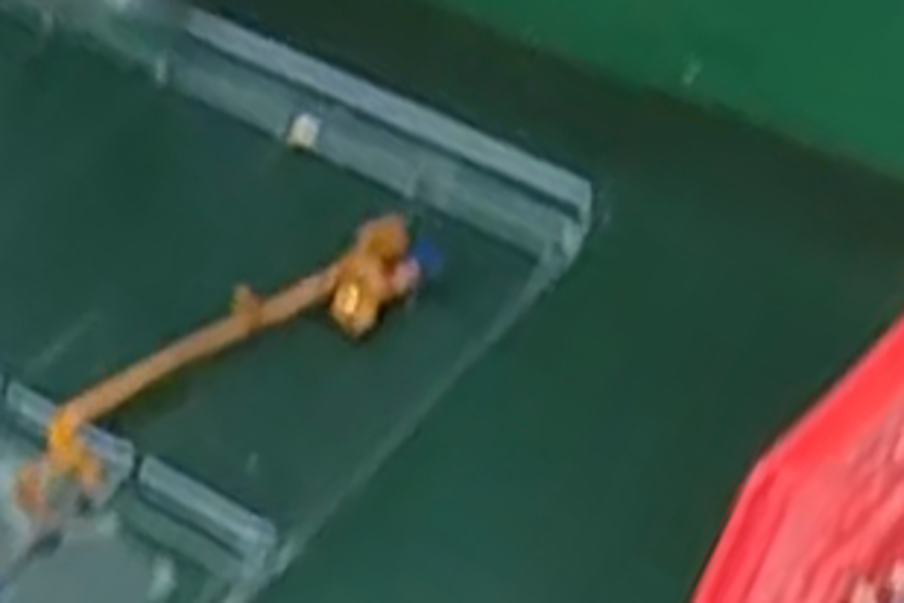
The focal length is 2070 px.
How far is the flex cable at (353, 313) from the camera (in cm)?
49.7
